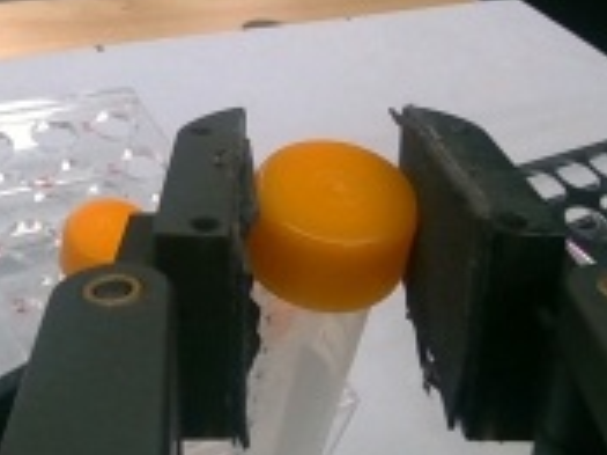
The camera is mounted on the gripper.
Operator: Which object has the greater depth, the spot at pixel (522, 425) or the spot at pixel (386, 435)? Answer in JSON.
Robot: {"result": "spot at pixel (386, 435)"}
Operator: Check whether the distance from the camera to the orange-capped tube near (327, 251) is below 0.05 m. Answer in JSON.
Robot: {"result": false}
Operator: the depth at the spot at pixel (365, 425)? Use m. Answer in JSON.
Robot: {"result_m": 0.295}
